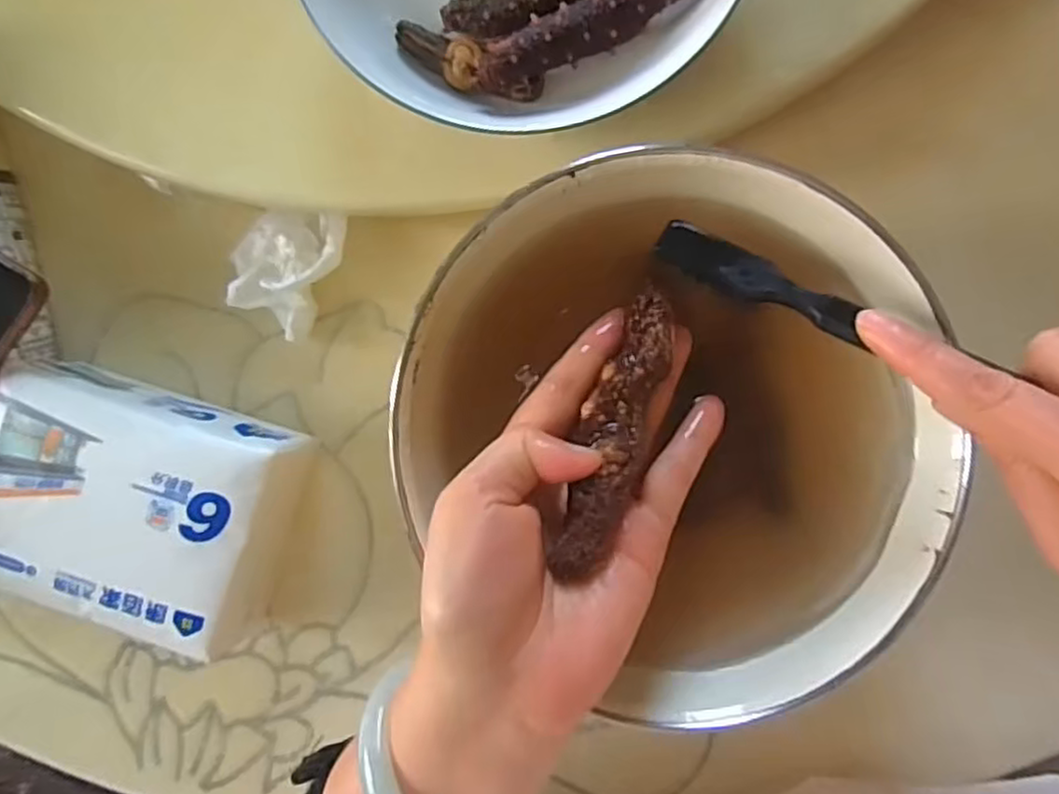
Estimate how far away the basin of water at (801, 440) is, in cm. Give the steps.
Edge pixels: (680, 149), (680, 732)
Physical span ≈ 24.0 cm
Apparent span = 732 − 149 = 583 px
Focal length ≈ 710 px
Distance = focal length × physical span ÷ apparent span = 710 × 24.0 ÷ 583 = 29.2 cm
